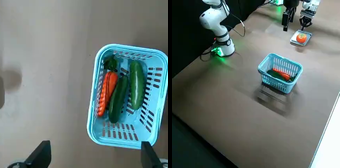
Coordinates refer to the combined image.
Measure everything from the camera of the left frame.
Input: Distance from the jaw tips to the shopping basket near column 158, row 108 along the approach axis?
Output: About 269 mm
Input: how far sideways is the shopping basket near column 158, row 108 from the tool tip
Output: Right: 155 mm
